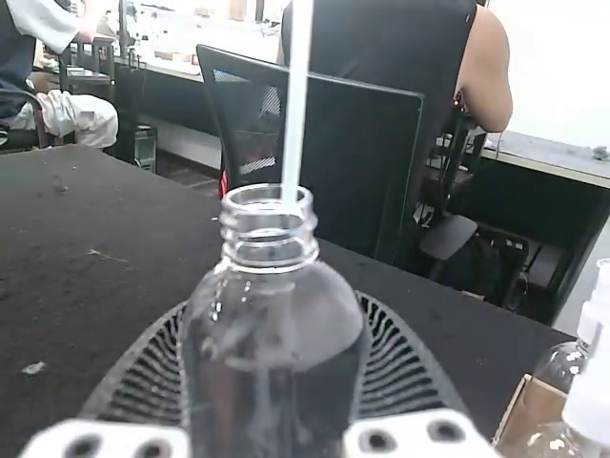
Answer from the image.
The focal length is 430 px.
The surface at x=42, y=260 lies at roughly 372 mm from the camera.
The camera sees the surface at x=113, y=22 at a depth of 1694 mm.
From the camera, the surface at x=246, y=73 is more distant than the surface at x=260, y=354 by 697 mm.
Relative to the camera, the surface at x=495, y=405 sits at a depth of 294 mm.
Looking at the surface at x=98, y=203 and the surface at x=31, y=355, the one further back is the surface at x=98, y=203.
